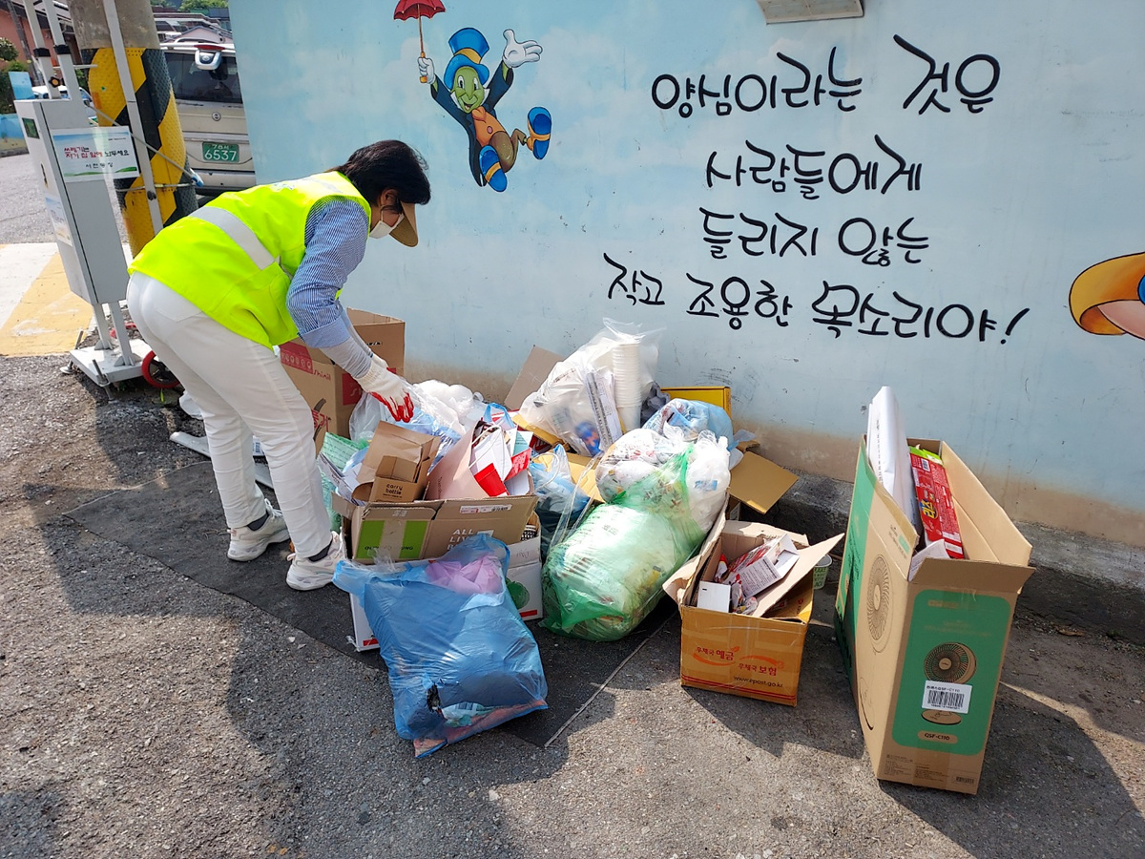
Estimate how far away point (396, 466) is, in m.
2.55
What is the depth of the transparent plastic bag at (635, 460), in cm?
294.1
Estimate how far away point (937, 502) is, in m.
2.33
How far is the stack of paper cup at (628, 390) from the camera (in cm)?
336.3
